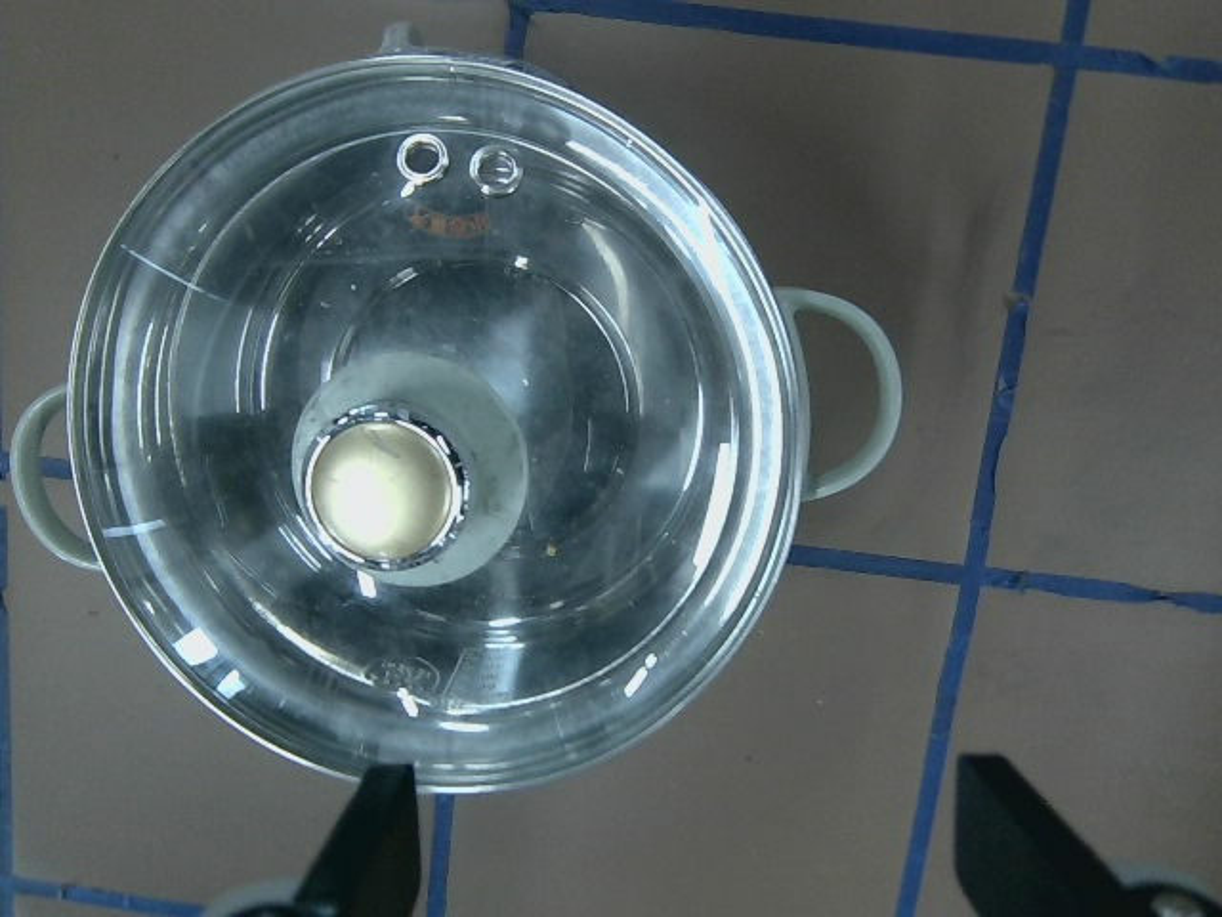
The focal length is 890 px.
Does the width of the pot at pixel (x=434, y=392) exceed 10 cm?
Yes.

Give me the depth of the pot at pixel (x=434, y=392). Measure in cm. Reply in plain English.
The camera sees the pot at pixel (x=434, y=392) at a depth of 24.9 cm.

